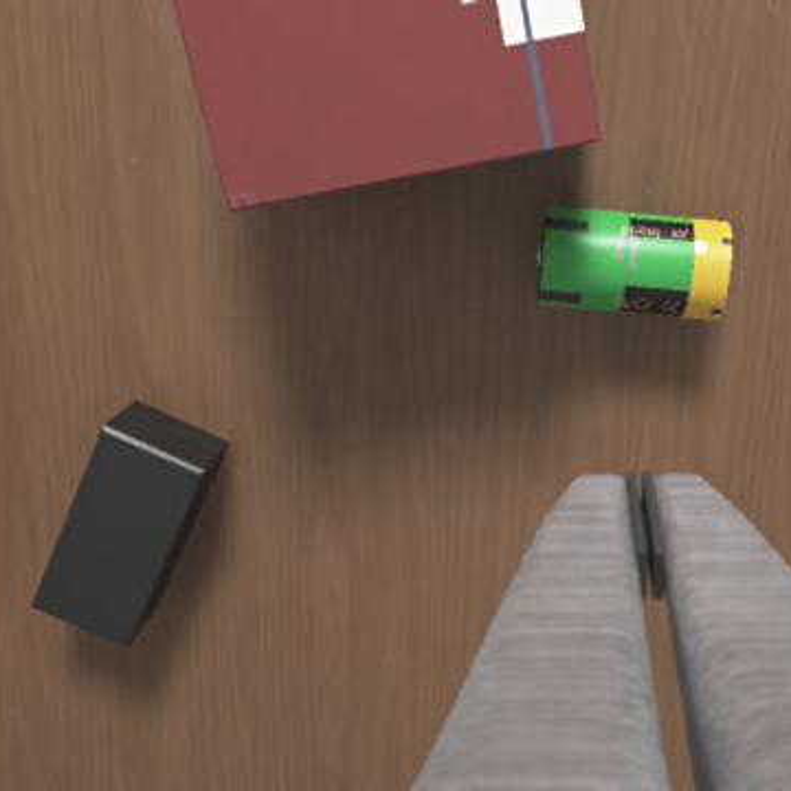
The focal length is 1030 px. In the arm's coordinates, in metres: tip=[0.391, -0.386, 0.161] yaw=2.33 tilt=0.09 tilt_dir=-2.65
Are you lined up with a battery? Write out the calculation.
Battery: at (633, 262)
Spot straight below the gripper: (584, 270)
Error right in the picture ≈ 0.016 m
Error up in the picture ≈ 0.002 m
Picture right, in the arm's axes = (cos(yaw), sin(yaw)) = (cos(2.33), sin(2.33)) = (-0.688, 0.725)
Picture up, in the arm's axes = (-sin(yaw), cos(yaw)) = (-0.725, -0.688)
Move = error right × picture right + error up × picture up = 0.016 × (-0.688, 0.725) + 0.002 × (-0.725, -0.688) = (-0.012, 0.010) m
New position = tip + move = (0.391, -0.386) + (-0.012, 0.010) = (0.379, -0.376) m
Length of the move = √((-0.012)² + 0.010²) = 0.016 m
Lined up (within 0.02 m)? 0.016 < 0.02, so yes
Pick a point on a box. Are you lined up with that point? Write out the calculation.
Box: at (381, 88)
Spot straight below the gripper: (584, 270)
Error right in the picture ≈ -0.055 m
Error up in the picture ≈ 0.057 m
Picture right, in the arm's axes = (cos(yaw), sin(yaw)) = (cos(2.33), sin(2.33)) = (-0.688, 0.725)
Picture up, in the arm's axes = (-sin(yaw), cos(yaw)) = (-0.725, -0.688)
Move = error right × picture right + error up × picture up = -0.055 × (-0.688, 0.725) + 0.057 × (-0.725, -0.688) = (-0.003, -0.079) m
New position = tip + move = (0.391, -0.386) + (-0.003, -0.079) = (0.388, -0.465) m
Length of the move = √((-0.003)² + (-0.079)²) = 0.079 m
Lined up (within 0.02 m)? 0.079 ≥ 0.02, so no
